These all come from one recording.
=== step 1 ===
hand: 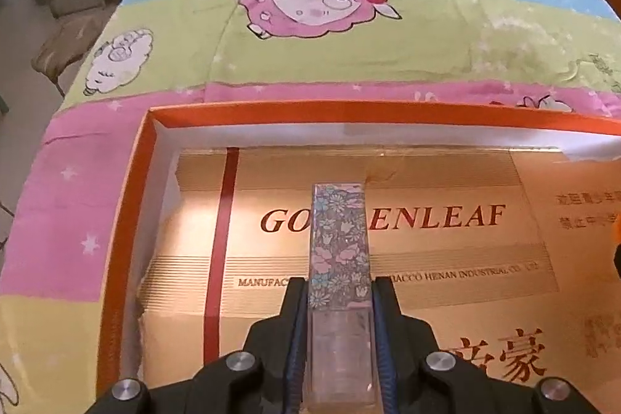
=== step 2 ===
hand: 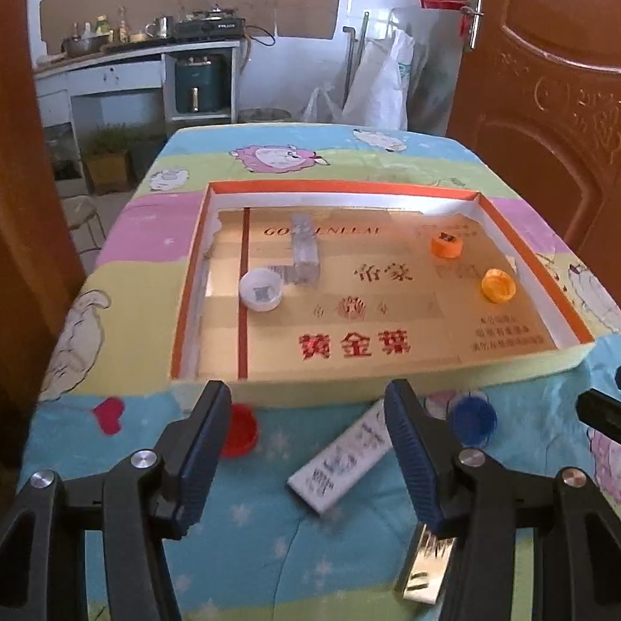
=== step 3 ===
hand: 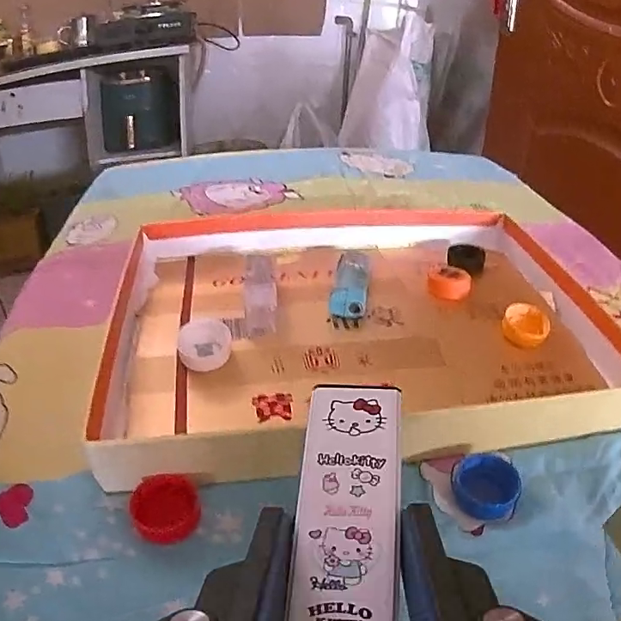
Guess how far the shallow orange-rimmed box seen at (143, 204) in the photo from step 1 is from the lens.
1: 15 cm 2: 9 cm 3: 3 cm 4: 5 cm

1

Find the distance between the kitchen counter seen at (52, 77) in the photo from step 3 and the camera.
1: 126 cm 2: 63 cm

1

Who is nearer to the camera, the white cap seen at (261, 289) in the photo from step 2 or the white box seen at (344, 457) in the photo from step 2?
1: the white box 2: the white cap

1

